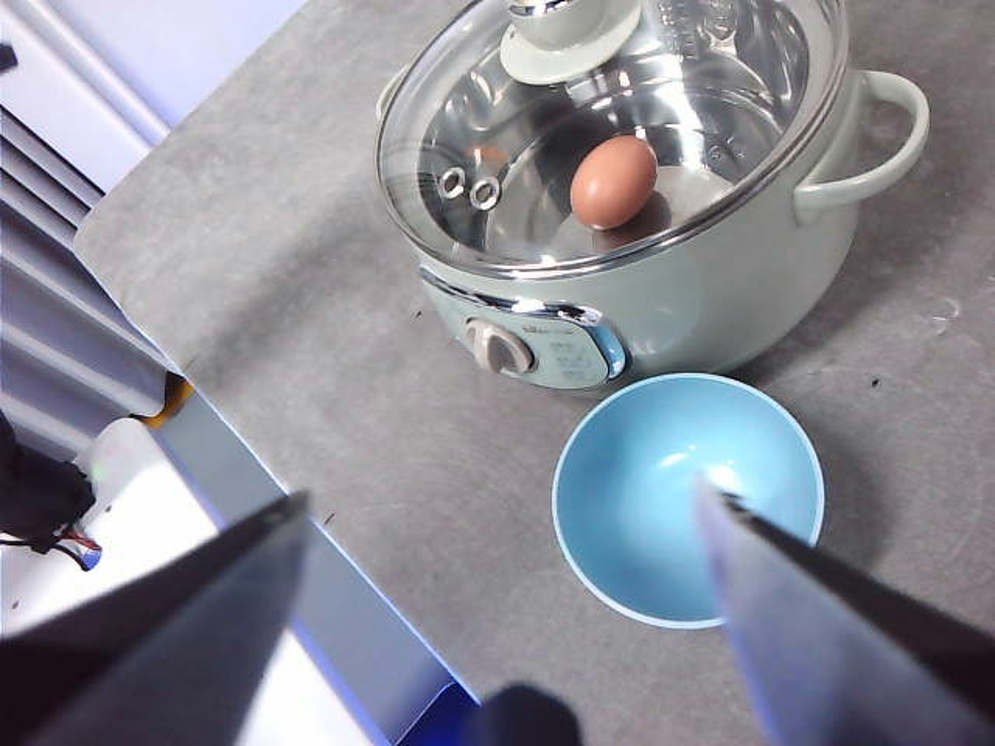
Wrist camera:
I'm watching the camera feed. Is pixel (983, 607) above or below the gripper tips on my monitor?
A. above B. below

B

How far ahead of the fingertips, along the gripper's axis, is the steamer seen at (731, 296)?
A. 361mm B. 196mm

B

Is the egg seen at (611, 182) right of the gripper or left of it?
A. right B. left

A

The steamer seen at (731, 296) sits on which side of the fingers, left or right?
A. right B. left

A

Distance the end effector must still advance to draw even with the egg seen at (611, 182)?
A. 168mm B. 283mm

B

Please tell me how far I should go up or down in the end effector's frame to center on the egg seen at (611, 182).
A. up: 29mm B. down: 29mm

A

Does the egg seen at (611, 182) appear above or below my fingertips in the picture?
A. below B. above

B

